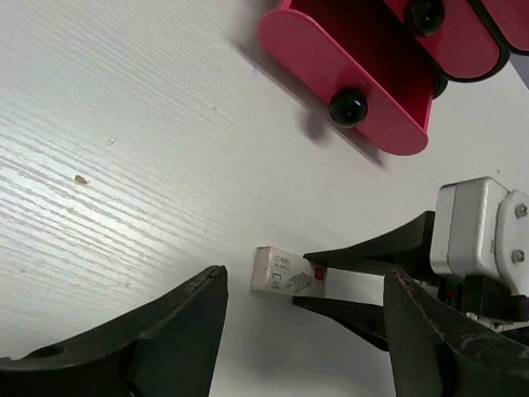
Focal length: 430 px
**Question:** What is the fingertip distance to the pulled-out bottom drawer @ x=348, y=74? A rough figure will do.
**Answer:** 215 mm, roughly.

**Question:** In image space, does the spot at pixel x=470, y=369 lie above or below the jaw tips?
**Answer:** The spot at pixel x=470, y=369 appears below the jaw tips in the frame.

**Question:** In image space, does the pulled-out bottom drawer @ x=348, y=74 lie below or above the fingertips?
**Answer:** The pulled-out bottom drawer @ x=348, y=74 appears above the fingertips in the 2D image.

